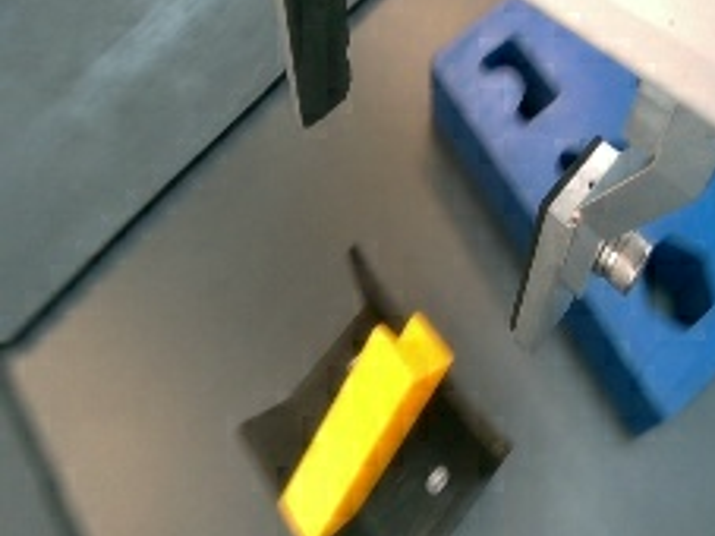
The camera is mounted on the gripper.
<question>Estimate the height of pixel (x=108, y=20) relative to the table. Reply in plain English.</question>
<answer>It's 7.0 cm up.</answer>
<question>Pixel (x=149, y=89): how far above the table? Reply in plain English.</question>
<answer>Its height is 4.1 cm.</answer>
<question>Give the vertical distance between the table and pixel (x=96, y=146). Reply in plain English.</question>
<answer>It's 3.9 cm up.</answer>
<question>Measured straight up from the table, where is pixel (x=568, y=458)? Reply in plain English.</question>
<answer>It's 0.0 cm up.</answer>
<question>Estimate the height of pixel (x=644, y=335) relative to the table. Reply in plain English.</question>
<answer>It's 5.0 cm up.</answer>
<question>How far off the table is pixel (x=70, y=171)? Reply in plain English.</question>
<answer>It's 3.9 cm up.</answer>
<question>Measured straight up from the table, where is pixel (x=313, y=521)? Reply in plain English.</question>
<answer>Its height is 5.4 cm.</answer>
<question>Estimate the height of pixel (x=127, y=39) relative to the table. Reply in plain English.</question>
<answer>It's 6.1 cm up.</answer>
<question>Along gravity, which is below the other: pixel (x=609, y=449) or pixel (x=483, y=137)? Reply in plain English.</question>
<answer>It's pixel (x=609, y=449).</answer>
